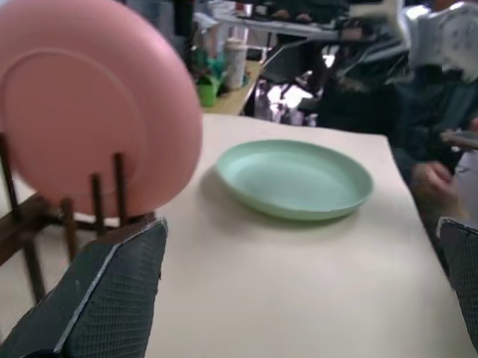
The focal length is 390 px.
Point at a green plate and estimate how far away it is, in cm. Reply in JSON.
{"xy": [290, 180], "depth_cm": 50.0}
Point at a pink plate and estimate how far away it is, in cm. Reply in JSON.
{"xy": [80, 82], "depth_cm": 28.5}
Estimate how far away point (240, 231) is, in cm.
39.4
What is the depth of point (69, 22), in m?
0.27
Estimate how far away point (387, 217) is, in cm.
45.0
